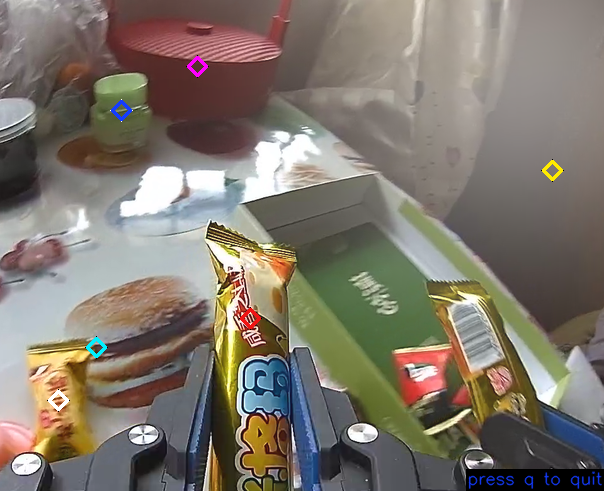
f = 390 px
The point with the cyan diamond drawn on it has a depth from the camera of 18.9 cm.
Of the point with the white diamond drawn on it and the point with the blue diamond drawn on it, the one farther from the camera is the point with the blue diamond drawn on it.
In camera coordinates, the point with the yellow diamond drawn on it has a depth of 80.2 cm.
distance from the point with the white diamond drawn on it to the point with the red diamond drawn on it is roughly 11.2 cm
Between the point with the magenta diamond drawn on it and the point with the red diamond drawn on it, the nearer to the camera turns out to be the point with the red diamond drawn on it.
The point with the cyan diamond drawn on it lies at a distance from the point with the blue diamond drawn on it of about 21.6 cm.
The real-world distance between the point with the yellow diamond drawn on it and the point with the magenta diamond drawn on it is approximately 85.2 cm.
